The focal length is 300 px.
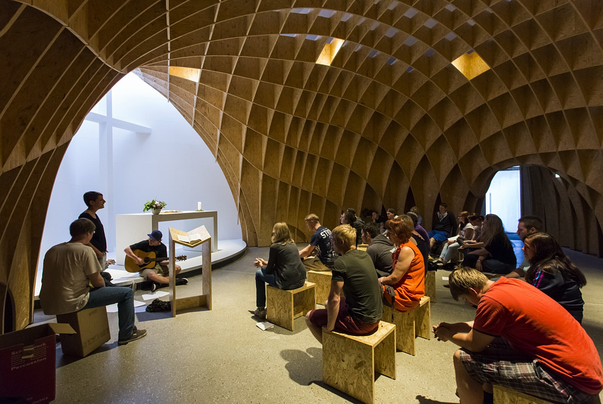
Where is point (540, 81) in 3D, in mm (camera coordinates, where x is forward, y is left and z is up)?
(9352, -7443, 3760)

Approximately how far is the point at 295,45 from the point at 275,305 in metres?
8.62

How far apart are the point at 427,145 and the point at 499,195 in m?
8.78

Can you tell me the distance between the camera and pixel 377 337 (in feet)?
10.5

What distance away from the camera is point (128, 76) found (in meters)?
16.4

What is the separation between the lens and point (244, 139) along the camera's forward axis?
520 inches

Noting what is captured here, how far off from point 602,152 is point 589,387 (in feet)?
32.1

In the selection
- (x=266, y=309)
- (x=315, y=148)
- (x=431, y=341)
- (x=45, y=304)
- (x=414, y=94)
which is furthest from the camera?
(x=315, y=148)

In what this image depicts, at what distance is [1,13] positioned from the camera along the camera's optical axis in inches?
98.0

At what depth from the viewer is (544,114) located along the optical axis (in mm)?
9531

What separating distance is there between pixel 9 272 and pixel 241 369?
3.89m

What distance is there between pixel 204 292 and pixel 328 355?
353 centimetres

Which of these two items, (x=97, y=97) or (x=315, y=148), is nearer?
(x=97, y=97)

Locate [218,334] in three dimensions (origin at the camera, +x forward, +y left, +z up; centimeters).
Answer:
(479, 131, -211)

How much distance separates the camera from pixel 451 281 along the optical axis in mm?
2600

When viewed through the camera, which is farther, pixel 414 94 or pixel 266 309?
pixel 414 94

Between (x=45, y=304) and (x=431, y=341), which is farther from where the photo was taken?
(x=431, y=341)

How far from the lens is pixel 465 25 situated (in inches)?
339

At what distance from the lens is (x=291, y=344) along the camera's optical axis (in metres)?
4.40

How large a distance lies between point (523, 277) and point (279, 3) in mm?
7350

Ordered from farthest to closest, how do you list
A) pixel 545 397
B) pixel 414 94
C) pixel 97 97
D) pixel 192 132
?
1. pixel 192 132
2. pixel 414 94
3. pixel 97 97
4. pixel 545 397

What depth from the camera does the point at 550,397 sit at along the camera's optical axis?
2180 mm

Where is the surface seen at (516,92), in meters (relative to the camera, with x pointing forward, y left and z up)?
(9.97, -7.12, 3.64)
